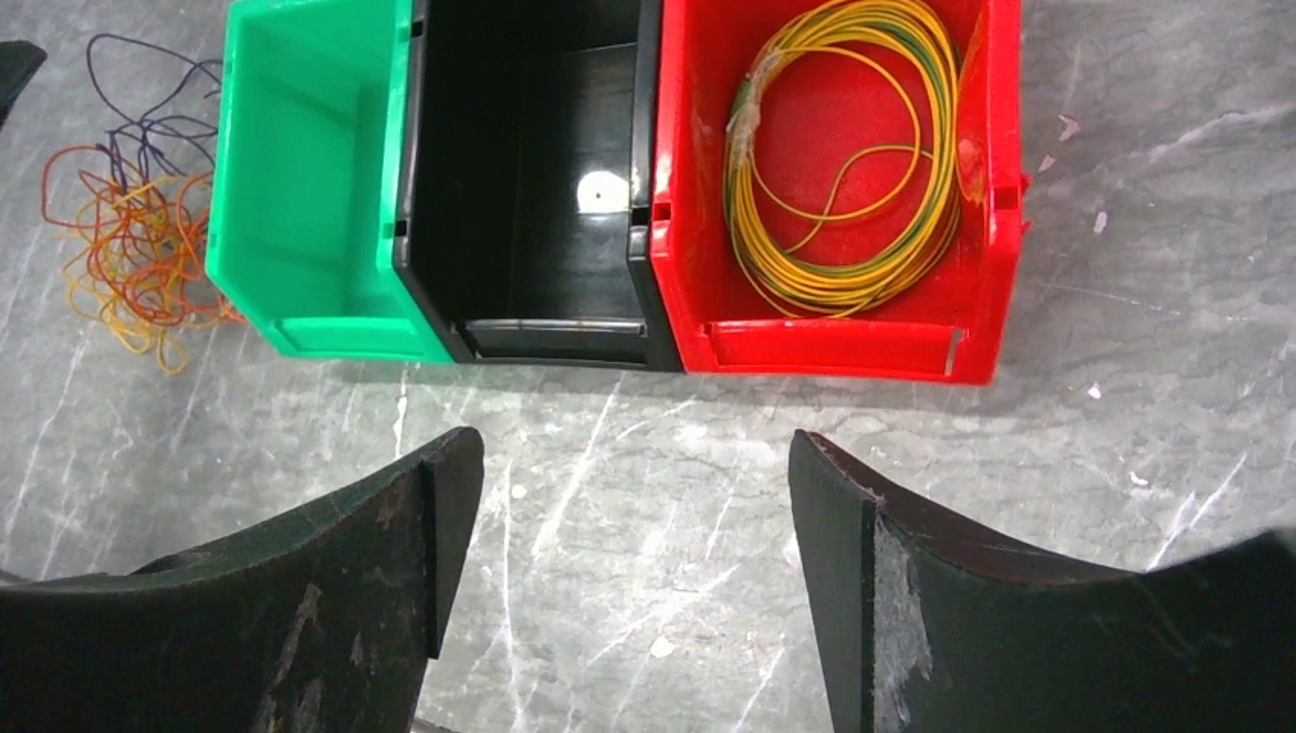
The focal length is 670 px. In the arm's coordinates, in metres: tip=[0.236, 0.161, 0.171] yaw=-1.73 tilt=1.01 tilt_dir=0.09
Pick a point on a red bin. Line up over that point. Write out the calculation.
Red bin: at (986, 182)
Where the gripper would land: (782, 437)
Gap right in the picture ≈ 0.081 m
Gap up in the picture ≈ 0.080 m
Picture right, in the arm's axes = (cos(yaw), sin(yaw)) = (cos(-1.73), sin(-1.73)) = (-0.159, -0.987)
Picture up, in the arm's axes = (-sin(yaw), cos(yaw)) = (0.987, -0.159)
Move = gap right × picture right + gap up × picture up = 0.081 × (-0.159, -0.987) + 0.080 × (0.987, -0.159) = (0.066, -0.093) m
New position = tip + move = (0.236, 0.161) + (0.066, -0.093) = (0.302, 0.068) m
Distance to move = √(0.066² + (-0.093)²) = 0.114 m
Lined up to begin with (within 0.02 m)? 0.114 ≥ 0.02, so no
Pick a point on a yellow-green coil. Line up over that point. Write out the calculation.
Yellow-green coil: at (841, 153)
Where the gripper would land: (782, 437)
Gap right in the picture ≈ 0.030 m
Gap up in the picture ≈ 0.126 m
Picture right, in the arm's axes = (cos(yaw), sin(yaw)) = (cos(-1.73), sin(-1.73)) = (-0.159, -0.987)
Picture up, in the arm's axes = (-sin(yaw), cos(yaw)) = (0.987, -0.159)
Move = gap right × picture right + gap up × picture up = 0.030 × (-0.159, -0.987) + 0.126 × (0.987, -0.159) = (0.120, -0.050) m
New position = tip + move = (0.236, 0.161) + (0.120, -0.050) = (0.356, 0.111) m
Distance to move = √(0.120² + (-0.050)²) = 0.130 m
Lined up to begin with (within 0.02 m)? 0.130 ≥ 0.02, so no
